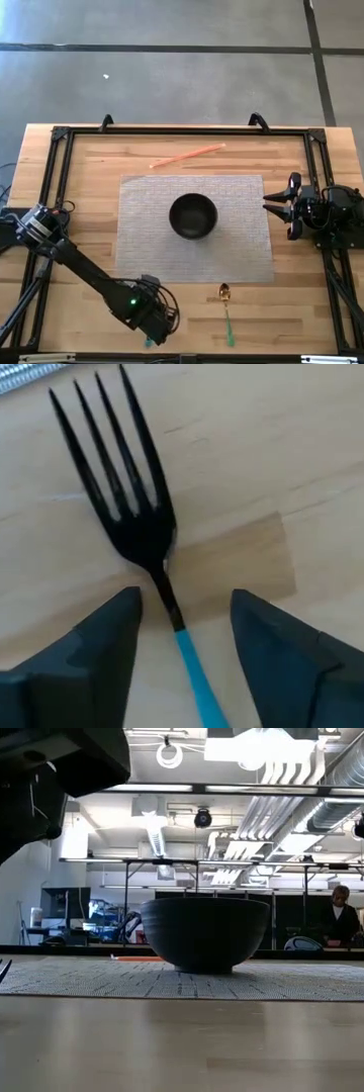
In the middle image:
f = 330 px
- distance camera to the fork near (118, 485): 10 centimeters
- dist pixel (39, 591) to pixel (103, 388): 7 centimeters
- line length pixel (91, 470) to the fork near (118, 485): 1 centimeter
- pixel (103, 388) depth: 9 centimeters
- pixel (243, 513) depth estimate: 11 centimeters
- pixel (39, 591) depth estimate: 11 centimeters
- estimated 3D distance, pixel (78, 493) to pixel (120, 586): 3 centimeters
